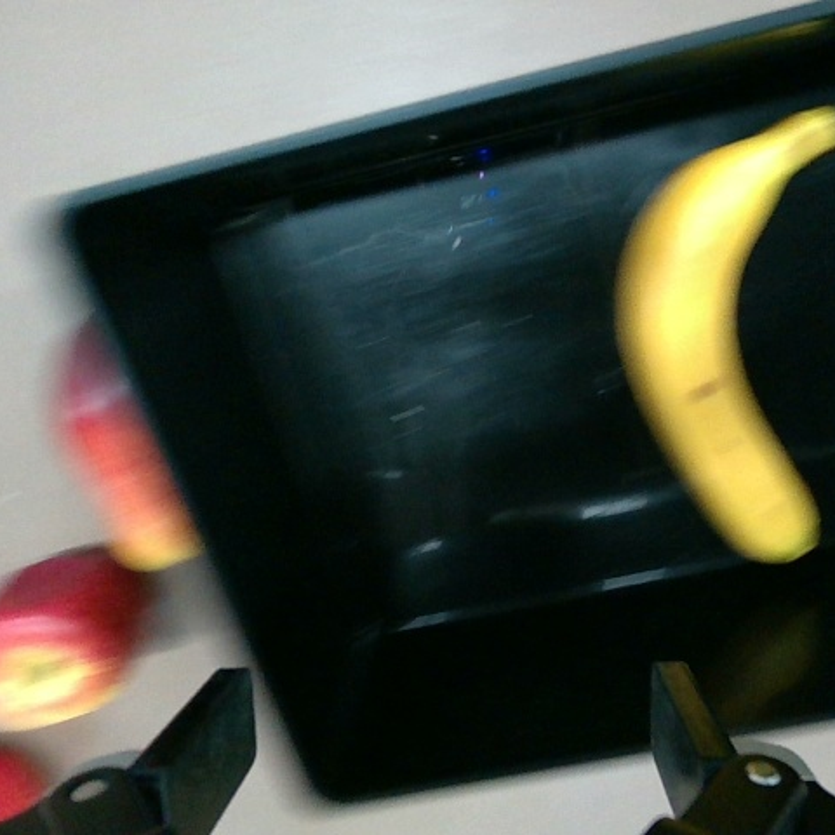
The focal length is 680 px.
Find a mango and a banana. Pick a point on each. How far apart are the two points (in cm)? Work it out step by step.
Mango: at (110, 454), depth: about 26.1 cm
Banana: at (712, 331), depth: about 26.4 cm
Difference across the image: about 24.0 cm
Depth difference = 26.4 - 26.1 = 0.3 cm
Straight-line distance = sqrt(difference across the image^2 + depth difference^2) = sqrt(24.0^2 + 0.3^2) = 24.0 cm
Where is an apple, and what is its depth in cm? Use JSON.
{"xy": [42, 635], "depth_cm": 28.9}
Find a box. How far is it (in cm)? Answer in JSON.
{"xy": [460, 399], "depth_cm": 30.9}
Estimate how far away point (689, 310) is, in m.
0.261
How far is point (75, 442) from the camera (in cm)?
26.4
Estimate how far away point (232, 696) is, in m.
0.137
